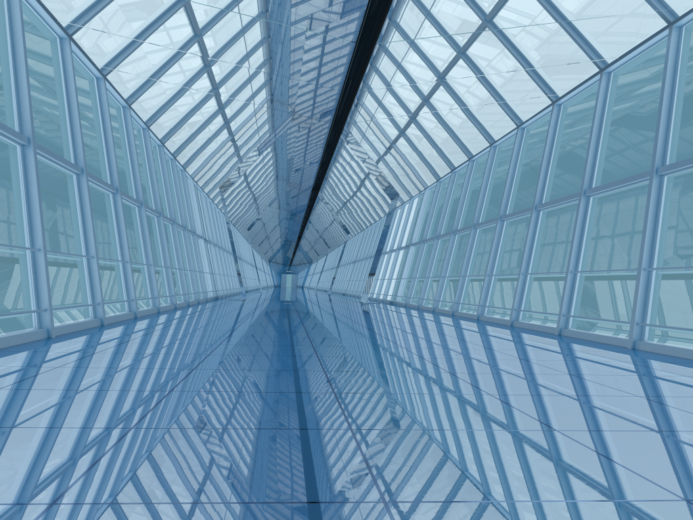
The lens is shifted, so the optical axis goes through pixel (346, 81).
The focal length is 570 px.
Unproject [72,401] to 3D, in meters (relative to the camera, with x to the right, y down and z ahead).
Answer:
(-1.51, 1.76, 3.16)

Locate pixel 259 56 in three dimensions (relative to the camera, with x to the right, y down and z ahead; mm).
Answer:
(-1295, -370, 8535)

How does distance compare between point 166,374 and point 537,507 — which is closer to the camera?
point 537,507

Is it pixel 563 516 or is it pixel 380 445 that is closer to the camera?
pixel 563 516

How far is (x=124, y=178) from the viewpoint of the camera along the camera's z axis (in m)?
26.3

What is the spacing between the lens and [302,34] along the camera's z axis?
745 centimetres

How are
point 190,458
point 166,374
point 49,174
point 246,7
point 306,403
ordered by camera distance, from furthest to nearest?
point 49,174, point 246,7, point 166,374, point 306,403, point 190,458

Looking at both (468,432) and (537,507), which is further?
(468,432)

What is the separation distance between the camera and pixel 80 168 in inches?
351

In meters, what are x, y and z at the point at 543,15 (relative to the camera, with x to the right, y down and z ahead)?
(2.53, -0.85, 7.36)

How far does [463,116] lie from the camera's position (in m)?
12.2

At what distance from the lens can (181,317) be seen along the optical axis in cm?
1046

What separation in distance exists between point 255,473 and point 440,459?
74 centimetres

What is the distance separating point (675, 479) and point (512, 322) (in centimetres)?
942

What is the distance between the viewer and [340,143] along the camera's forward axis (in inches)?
496

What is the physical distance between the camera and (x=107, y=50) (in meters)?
9.91

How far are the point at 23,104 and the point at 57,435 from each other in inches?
224

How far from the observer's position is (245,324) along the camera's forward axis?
9.23m

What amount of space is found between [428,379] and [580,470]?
2.20m

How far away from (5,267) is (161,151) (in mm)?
14839

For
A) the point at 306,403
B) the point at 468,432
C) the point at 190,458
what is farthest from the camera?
the point at 306,403

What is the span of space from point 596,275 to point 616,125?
11531 millimetres

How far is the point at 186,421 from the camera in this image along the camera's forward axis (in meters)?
2.77
